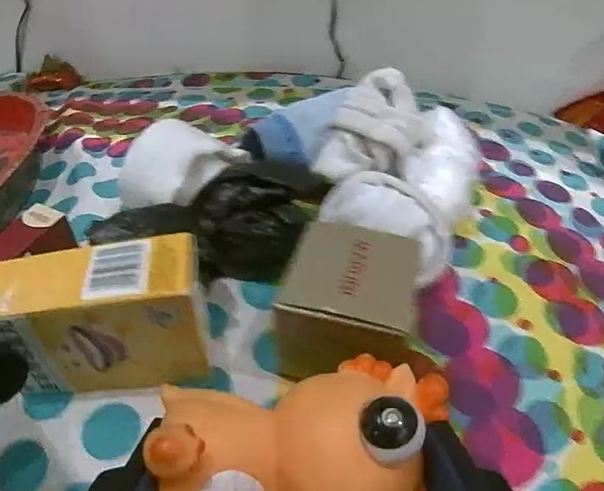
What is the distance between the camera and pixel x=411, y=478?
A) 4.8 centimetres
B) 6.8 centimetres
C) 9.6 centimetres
C)
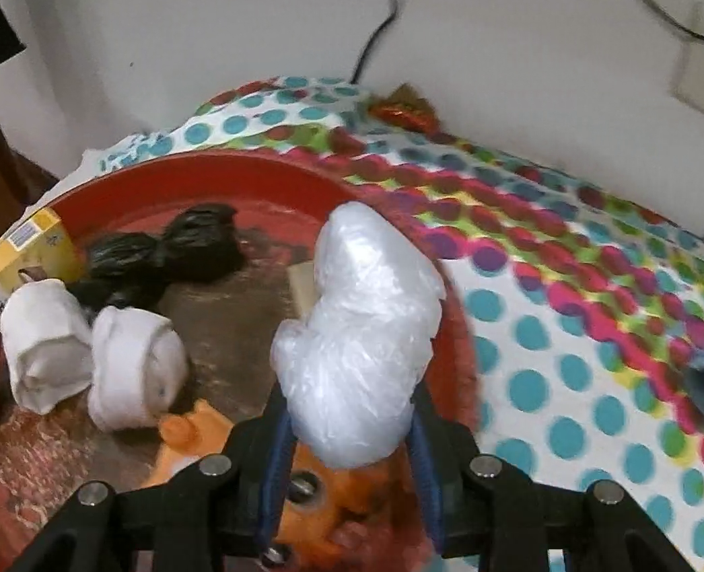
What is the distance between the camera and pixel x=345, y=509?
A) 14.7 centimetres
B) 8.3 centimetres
A)
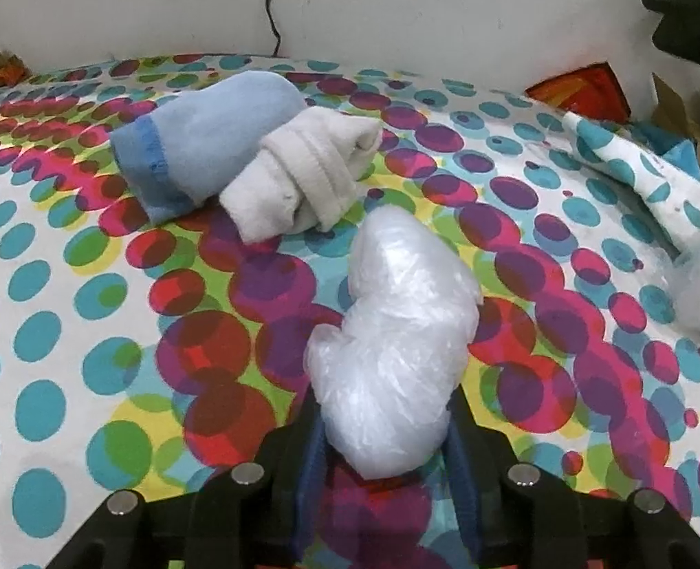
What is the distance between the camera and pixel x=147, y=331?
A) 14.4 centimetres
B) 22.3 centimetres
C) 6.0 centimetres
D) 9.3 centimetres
A)
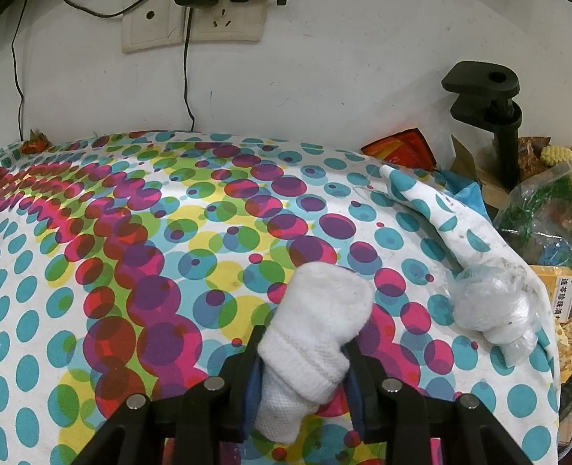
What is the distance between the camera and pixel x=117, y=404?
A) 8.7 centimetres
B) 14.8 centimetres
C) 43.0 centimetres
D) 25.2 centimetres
A)
